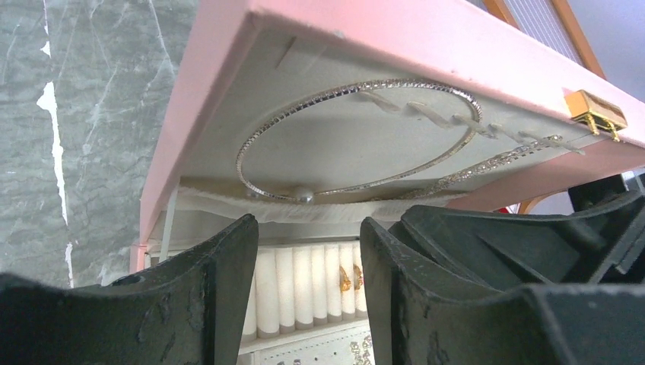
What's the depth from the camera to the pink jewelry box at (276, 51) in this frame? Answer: roughly 7.0 cm
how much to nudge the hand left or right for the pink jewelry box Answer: 0.3 cm to the left
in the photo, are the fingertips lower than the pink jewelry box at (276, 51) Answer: yes
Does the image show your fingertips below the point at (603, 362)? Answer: no
